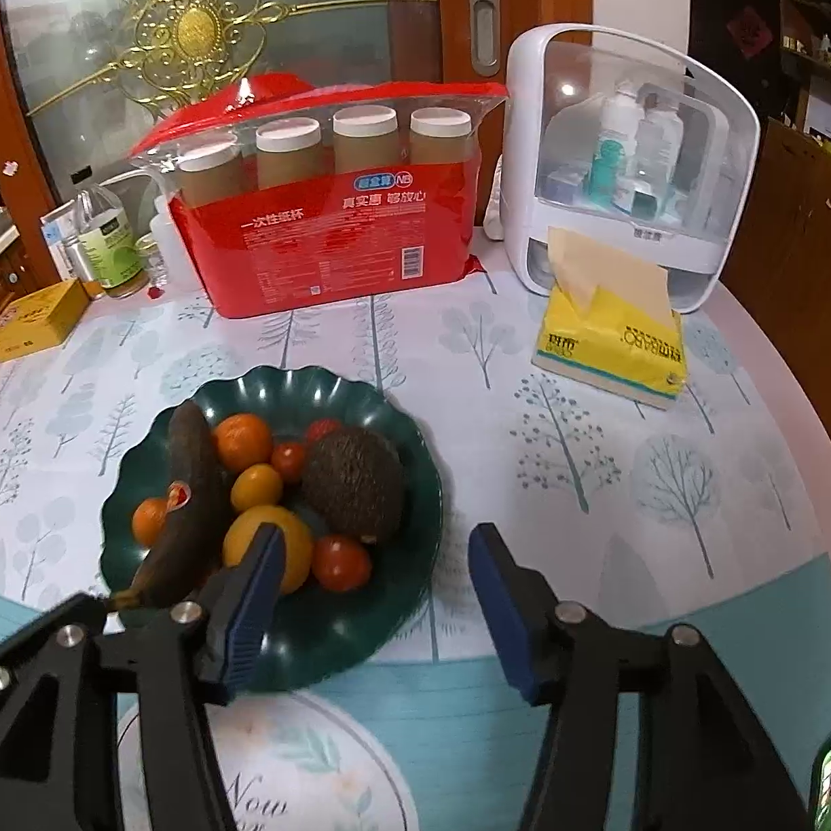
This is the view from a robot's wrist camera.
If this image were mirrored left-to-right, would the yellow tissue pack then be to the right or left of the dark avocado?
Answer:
Left.
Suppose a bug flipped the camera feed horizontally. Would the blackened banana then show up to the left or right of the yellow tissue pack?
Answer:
Right.
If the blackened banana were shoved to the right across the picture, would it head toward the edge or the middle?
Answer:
The middle.
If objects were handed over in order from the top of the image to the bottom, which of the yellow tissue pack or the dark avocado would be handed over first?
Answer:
The yellow tissue pack.
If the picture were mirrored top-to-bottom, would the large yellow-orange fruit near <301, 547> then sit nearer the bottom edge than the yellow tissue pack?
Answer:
No.
